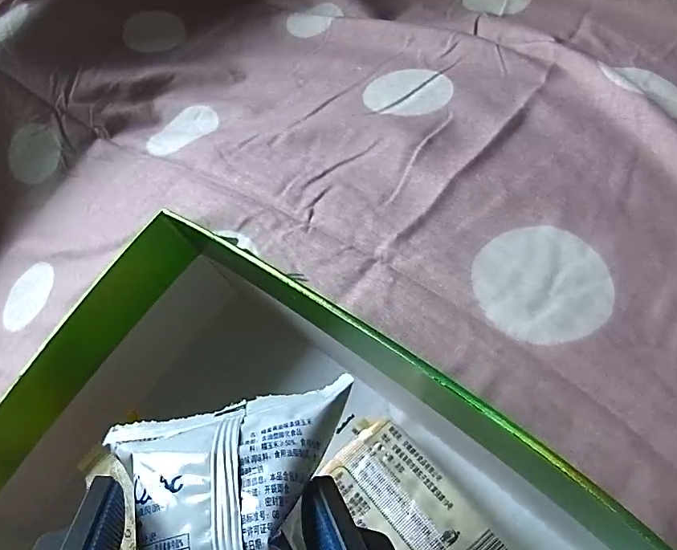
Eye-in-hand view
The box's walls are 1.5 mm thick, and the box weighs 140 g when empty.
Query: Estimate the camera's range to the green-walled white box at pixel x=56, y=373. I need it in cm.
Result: 20.7
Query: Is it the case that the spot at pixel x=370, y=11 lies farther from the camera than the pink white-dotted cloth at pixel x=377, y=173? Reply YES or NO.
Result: YES
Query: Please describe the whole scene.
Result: An open box with shiny green outer edges and a white inside sits on a wrinkled pink cloth with white dots. Inside the box are snack-style packets with printed text, and the dark tips of a gripper are at the bottom edge around one of them.
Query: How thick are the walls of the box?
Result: The walls of the box are 1.5 mm thick.
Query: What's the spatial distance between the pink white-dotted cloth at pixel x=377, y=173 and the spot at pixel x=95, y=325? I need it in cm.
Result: 18.2
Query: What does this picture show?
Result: It shows a gripper reaching for a shiny packet inside a green and white box resting on a pink polka-dot cloth.
